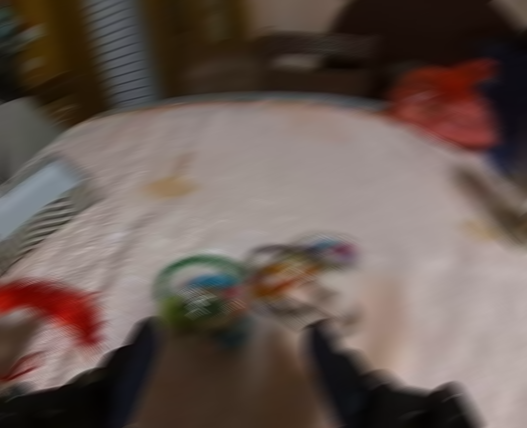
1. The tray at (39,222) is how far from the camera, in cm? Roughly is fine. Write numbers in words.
twenty-four centimetres
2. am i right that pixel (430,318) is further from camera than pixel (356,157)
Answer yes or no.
no
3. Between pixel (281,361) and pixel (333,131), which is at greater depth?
pixel (333,131)
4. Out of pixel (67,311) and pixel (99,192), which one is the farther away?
pixel (99,192)
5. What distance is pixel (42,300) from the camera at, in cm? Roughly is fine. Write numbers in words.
fourteen centimetres
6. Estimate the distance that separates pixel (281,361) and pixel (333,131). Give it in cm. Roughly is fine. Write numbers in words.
thirty-seven centimetres
